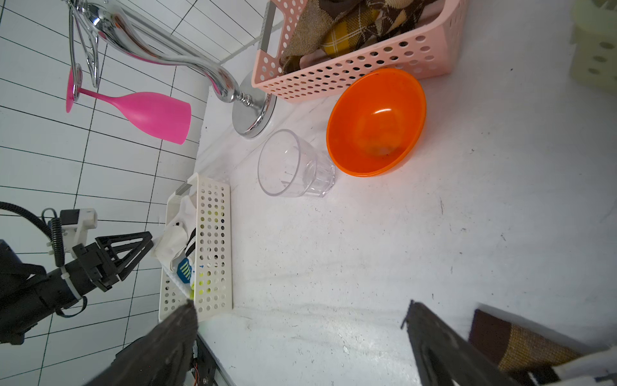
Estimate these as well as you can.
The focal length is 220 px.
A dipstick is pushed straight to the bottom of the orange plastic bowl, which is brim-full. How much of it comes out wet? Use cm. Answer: ~4.6 cm.
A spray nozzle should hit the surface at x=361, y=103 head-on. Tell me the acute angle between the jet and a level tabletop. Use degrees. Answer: ~28°.
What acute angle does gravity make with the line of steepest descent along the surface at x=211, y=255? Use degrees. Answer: ~4°.
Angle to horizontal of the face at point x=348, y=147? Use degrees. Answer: ~61°.
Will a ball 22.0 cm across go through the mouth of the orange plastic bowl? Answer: No.
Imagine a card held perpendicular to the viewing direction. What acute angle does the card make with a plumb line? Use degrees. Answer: ~48°.
